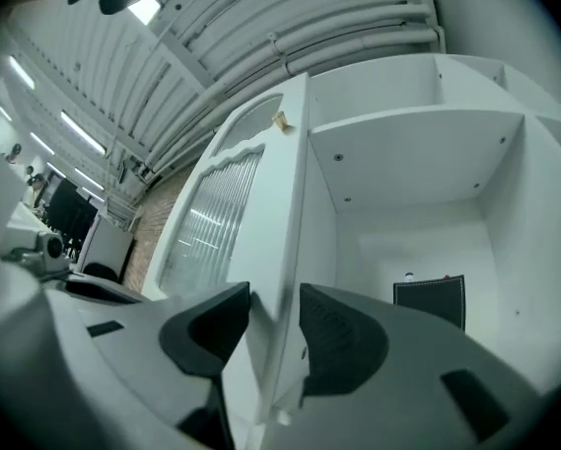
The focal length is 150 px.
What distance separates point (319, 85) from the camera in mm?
326

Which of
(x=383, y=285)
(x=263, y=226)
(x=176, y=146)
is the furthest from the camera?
(x=176, y=146)

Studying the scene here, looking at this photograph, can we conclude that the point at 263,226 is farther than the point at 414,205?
No

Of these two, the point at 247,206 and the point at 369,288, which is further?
the point at 369,288

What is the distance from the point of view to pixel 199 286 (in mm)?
154

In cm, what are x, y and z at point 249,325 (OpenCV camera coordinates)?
(-2.4, 8.1, 10.7)

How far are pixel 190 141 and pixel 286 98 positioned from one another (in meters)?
1.538

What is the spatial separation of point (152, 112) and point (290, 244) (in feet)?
8.222

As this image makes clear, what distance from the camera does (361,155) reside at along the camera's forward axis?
208 millimetres

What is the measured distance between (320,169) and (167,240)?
310 millimetres

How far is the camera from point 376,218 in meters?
0.327

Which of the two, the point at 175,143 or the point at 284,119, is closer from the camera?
the point at 284,119

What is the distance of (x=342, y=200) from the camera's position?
32.6cm

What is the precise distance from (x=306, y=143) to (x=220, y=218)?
15.8cm

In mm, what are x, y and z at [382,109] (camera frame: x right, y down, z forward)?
(328, -360, 341)

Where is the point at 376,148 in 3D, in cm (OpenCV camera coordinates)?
(14.8, -11.5, 19.0)

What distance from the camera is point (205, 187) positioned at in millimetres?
262

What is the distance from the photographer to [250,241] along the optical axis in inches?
5.48

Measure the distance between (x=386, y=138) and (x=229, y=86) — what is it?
1188 mm

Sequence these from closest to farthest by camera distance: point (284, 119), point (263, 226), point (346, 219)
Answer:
1. point (263, 226)
2. point (284, 119)
3. point (346, 219)

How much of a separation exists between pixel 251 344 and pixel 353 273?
0.906 ft

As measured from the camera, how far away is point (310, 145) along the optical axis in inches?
7.75

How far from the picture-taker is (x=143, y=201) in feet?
8.068
